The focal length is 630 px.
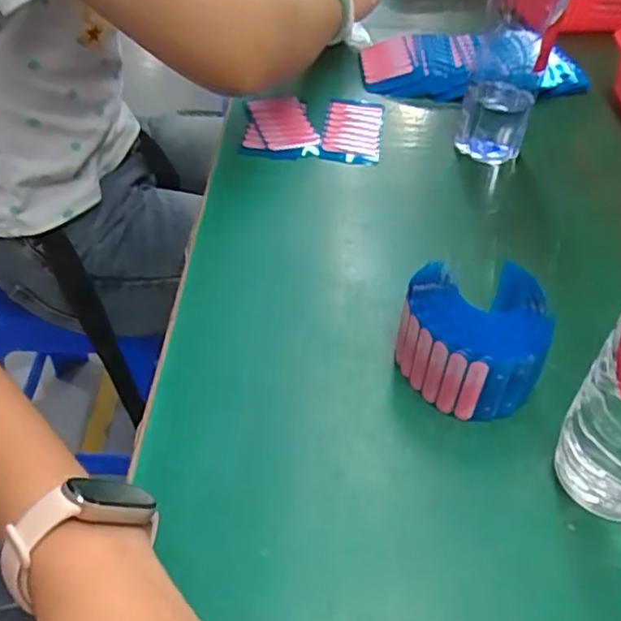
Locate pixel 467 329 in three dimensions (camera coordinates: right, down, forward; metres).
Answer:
(0.089, 0.011, 0.354)

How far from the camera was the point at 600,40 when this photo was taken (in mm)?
806

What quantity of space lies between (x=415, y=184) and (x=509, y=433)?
274 mm

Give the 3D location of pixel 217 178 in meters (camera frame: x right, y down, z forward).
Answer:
(-0.084, -0.118, 0.570)

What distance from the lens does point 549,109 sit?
0.70 metres

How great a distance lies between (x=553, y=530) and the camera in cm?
33.3

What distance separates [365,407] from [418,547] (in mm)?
93

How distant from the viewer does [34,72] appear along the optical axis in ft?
2.05

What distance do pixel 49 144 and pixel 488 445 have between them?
550 millimetres

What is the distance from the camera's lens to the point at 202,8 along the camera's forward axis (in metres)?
0.48

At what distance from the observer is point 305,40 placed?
565 mm

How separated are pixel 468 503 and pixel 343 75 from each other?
1.686 feet

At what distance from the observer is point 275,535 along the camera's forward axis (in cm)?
32.4

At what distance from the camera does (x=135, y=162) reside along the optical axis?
2.606 ft

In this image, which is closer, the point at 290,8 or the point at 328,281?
the point at 328,281

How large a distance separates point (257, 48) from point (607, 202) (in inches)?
16.48

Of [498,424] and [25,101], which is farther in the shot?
[25,101]

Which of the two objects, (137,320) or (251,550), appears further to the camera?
(137,320)

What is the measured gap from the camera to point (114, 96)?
2.382 feet

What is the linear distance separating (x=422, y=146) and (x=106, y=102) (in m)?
0.36

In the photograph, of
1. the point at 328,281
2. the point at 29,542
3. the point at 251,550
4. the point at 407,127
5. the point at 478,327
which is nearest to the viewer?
the point at 29,542

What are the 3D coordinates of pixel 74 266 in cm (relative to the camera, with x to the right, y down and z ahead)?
(-27.5, -5.1, 73.6)

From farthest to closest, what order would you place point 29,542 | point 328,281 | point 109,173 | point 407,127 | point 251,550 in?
point 109,173 > point 407,127 > point 328,281 > point 251,550 > point 29,542
